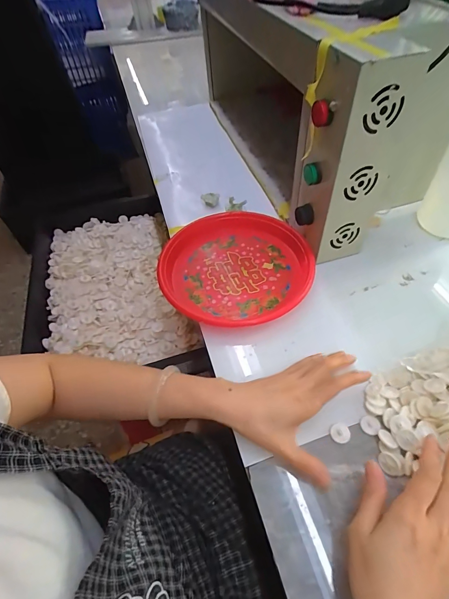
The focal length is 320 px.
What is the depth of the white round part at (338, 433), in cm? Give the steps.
Edge pixels: (329, 433), (350, 433)
Actual span: about 2.4 cm
Span in pixels = 350 - 329 = 21 px
Distance = focal length * actual span / span in pixels = 320 * 2.4 / 21 = 36.6 cm
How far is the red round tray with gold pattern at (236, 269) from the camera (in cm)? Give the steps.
Edge pixels: (157, 269), (315, 269)
Actual span: about 25.0 cm
Span in pixels = 315 - 157 = 158 px
Distance = focal length * actual span / span in pixels = 320 * 25.0 / 158 = 50.6 cm
